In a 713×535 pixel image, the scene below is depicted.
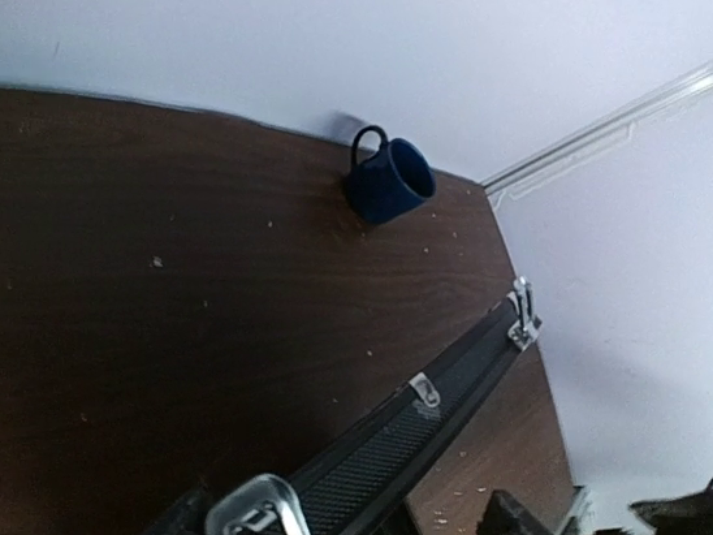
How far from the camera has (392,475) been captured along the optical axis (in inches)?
5.60

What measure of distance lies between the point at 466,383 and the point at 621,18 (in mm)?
588

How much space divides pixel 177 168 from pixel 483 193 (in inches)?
27.66

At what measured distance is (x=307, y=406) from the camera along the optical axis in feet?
1.31

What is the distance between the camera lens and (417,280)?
1.994 ft

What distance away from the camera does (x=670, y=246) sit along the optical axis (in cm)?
71.5

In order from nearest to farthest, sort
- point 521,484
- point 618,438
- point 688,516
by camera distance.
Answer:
point 688,516
point 521,484
point 618,438

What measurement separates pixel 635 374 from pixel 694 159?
44.9cm

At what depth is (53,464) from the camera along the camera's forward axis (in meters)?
0.23

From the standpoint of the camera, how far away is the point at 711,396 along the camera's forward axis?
2.096 feet

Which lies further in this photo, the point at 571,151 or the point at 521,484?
the point at 571,151

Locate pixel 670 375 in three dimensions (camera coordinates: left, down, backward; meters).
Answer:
(-0.628, 0.206, -0.701)

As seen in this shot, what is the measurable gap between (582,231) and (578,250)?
0.140ft

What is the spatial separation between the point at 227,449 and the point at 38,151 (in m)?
0.30

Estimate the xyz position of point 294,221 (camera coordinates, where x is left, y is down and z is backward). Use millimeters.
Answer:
(68, -51, -480)

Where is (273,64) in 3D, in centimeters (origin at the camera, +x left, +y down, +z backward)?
(8.5, -21.5, -42.4)

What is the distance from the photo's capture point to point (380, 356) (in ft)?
1.63

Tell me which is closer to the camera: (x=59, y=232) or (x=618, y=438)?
(x=59, y=232)

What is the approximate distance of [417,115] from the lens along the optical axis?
60.7 centimetres

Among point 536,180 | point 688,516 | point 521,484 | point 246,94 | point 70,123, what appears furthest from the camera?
point 536,180

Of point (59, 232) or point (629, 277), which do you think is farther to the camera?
point (629, 277)

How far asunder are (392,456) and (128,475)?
0.22 meters

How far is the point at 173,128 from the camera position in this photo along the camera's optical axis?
1.331 ft
